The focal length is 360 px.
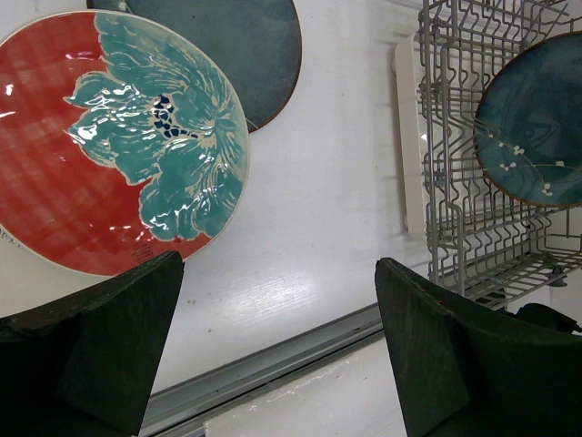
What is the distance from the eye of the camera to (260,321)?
1.395 ft

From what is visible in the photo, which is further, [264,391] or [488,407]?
[264,391]

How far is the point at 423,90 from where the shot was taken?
47.9cm

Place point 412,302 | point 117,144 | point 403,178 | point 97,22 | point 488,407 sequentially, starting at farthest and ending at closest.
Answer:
point 403,178, point 117,144, point 97,22, point 412,302, point 488,407

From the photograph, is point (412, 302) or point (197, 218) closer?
point (412, 302)

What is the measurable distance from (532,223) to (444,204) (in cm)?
27.8

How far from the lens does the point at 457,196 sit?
521 mm

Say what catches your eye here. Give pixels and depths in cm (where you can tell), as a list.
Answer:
- grey wire dish rack [446, 182]
- dark teal plate [236, 45]: 37.9 cm
- red patterned plate [109, 146]: 30.3 cm

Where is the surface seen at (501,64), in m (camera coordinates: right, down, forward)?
(0.344, -0.257, 0.577)

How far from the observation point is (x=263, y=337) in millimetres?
429

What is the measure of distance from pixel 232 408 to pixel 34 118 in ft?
1.144

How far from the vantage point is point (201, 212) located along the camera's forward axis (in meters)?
0.343

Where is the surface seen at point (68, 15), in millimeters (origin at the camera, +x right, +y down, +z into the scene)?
(-163, -151, 258)

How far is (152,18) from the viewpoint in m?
0.334

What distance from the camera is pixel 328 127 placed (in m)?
0.459

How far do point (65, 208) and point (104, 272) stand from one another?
6.2 centimetres

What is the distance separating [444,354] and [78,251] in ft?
0.998

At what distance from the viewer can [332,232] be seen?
47.4 centimetres
